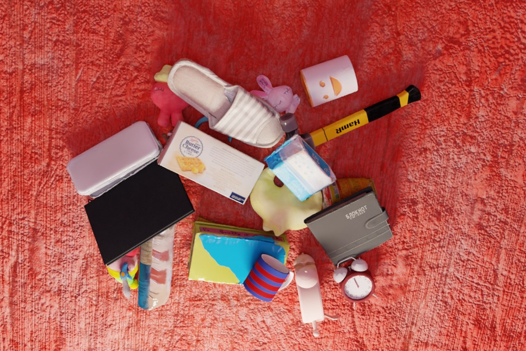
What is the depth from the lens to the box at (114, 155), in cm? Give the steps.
Opposite edges: (74, 184), (155, 136)
Real span across the view ≈ 20.8 cm
Span in the image = sqrt((155 - 74)^2 + (184 - 136)^2) = 94 px
Focal length ≈ 510 px
Depth = focal length * real span / span in the image = 510 * 20.8 / 94 = 112.9 cm
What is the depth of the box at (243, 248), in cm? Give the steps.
Opposite edges: (190, 249), (286, 263)
Real span across the view ≈ 22.3 cm
Span in the image = sqrt((286 - 190)^2 + (263 - 249)^2) = 97 px
Depth = focal length * real span / span in the image = 510 * 22.3 / 97 = 117.2 cm
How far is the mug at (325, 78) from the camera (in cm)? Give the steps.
Opposite edges: (305, 89), (354, 71)
Real span across the view ≈ 11.2 cm
Span in the image = sqrt((354 - 305)^2 + (89 - 71)^2) = 52 px
Depth = focal length * real span / span in the image = 510 * 11.2 / 52 = 109.8 cm
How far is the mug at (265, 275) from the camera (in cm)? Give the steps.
Opposite edges: (280, 261), (255, 297)
Real span across the view ≈ 9.7 cm
Span in the image = sqrt((280 - 255)^2 + (297 - 261)^2) = 44 px
Depth = focal length * real span / span in the image = 510 * 9.7 / 44 = 112.4 cm
